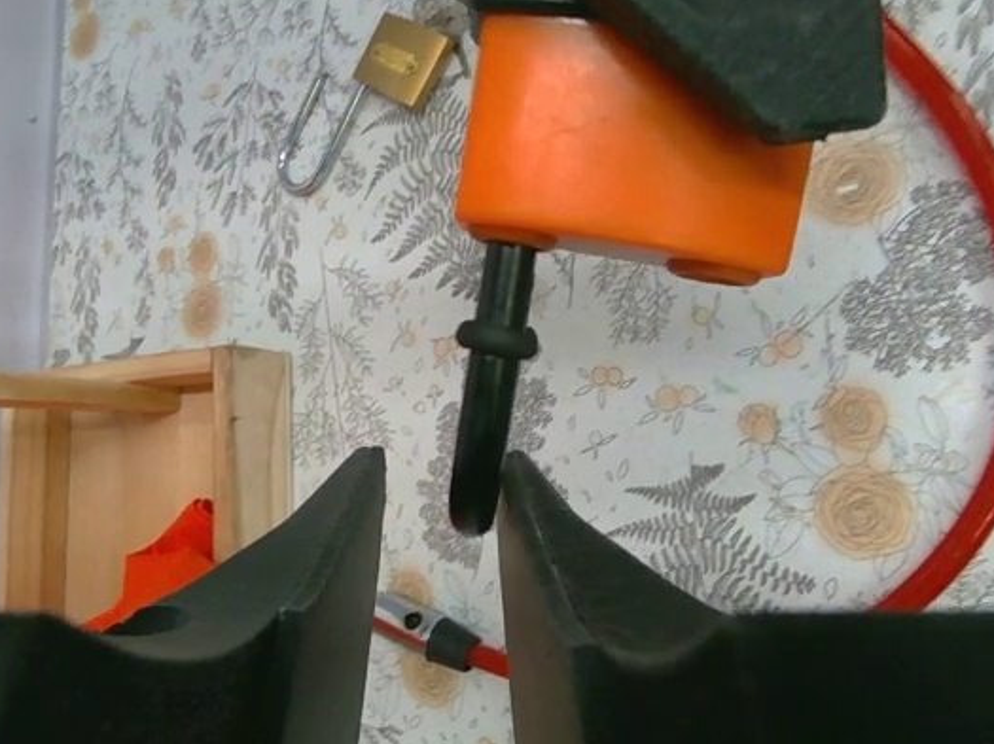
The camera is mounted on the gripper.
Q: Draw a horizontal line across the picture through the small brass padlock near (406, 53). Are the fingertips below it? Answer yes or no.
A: Yes
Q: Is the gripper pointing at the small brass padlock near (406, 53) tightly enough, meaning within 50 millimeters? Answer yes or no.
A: No
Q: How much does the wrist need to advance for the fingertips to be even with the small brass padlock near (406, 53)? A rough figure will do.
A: 37 centimeters
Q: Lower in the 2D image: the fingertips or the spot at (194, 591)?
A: The spot at (194, 591)
